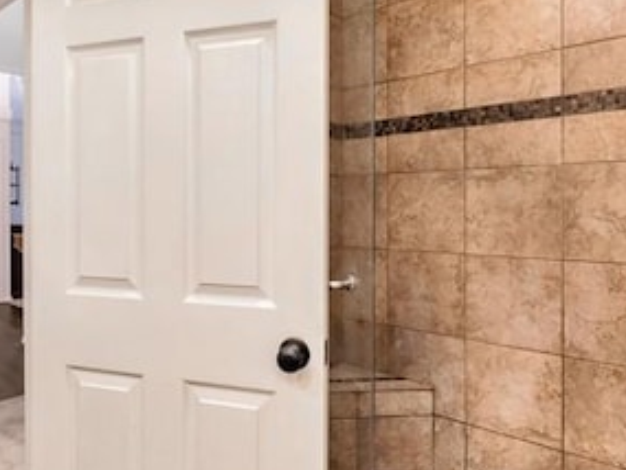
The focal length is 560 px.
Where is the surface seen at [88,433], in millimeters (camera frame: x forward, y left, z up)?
(1353, 558, -487)

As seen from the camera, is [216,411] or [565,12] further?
[565,12]

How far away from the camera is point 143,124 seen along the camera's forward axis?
1.27 meters

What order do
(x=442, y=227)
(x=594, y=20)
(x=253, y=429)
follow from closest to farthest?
(x=253, y=429) < (x=594, y=20) < (x=442, y=227)

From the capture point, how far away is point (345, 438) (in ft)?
4.53

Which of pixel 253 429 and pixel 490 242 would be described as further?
pixel 490 242

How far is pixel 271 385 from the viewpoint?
1233 mm

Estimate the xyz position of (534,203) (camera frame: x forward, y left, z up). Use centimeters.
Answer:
(212, -79, 12)

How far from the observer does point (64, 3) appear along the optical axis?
1318mm

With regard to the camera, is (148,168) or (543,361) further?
(543,361)

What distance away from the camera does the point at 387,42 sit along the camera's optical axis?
98.0 inches

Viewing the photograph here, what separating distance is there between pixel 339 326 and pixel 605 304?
1114mm

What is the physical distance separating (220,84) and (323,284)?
1.63 ft

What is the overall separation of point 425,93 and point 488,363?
1112 millimetres

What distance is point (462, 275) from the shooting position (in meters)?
2.31

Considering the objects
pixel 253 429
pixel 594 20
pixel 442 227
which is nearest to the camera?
pixel 253 429

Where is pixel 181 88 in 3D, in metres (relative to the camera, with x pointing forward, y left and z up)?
(1.24, 0.31, 0.34)

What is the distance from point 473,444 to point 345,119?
154cm

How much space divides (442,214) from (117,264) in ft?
4.76

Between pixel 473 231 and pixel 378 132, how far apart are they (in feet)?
2.05

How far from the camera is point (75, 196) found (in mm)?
1335

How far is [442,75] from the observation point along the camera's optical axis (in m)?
2.33

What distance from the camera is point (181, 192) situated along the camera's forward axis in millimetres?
1261
